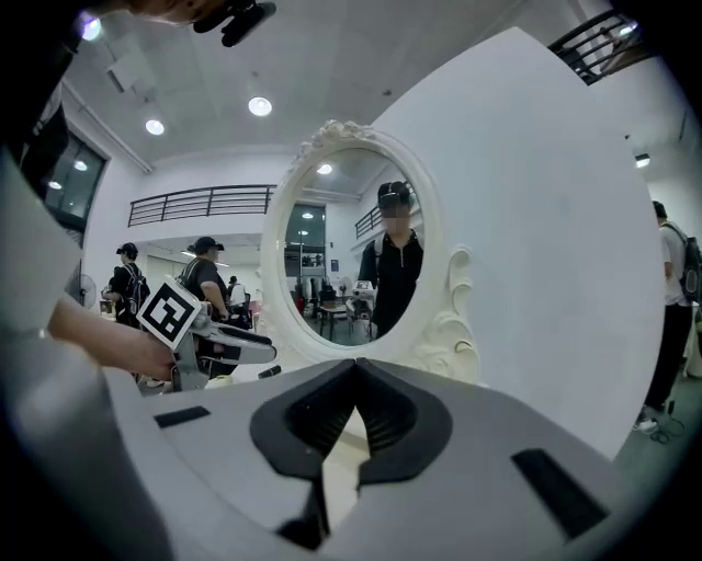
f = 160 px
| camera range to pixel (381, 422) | 7.3 centimeters |
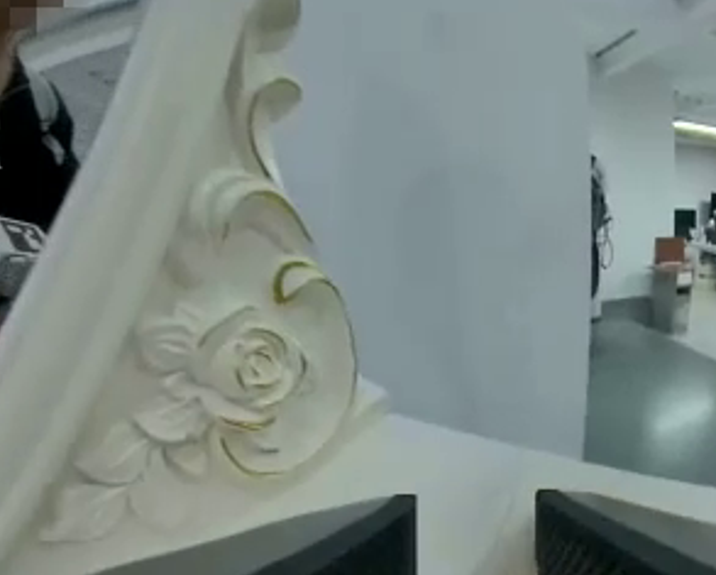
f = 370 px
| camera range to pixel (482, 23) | 47.9 centimeters |
